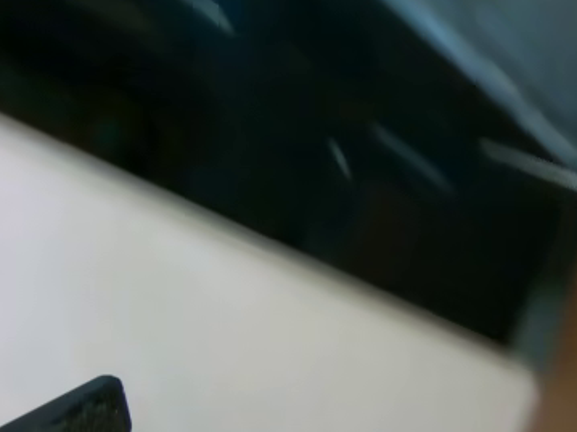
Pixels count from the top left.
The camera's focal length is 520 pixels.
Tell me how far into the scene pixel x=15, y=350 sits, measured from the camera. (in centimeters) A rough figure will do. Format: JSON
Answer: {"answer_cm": 60}
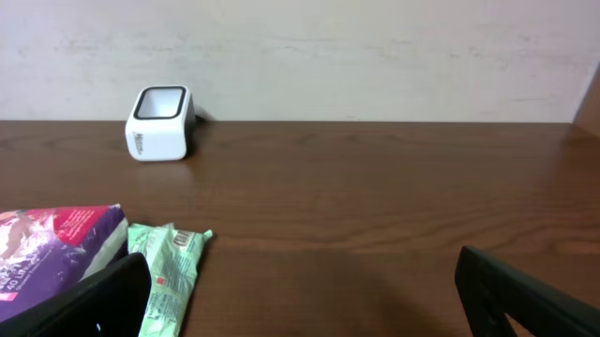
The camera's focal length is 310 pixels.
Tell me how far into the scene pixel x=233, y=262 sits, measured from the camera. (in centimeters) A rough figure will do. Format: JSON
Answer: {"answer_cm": 30}
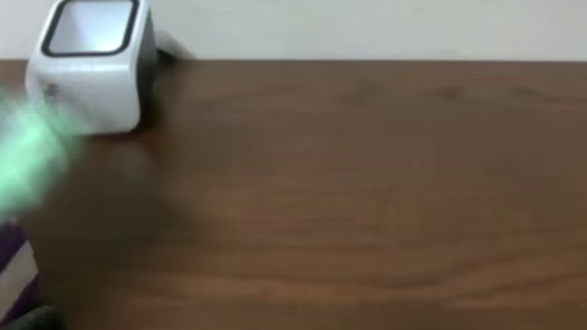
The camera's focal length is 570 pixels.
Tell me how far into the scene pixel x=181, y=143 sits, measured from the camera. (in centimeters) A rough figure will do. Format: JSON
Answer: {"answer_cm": 47}
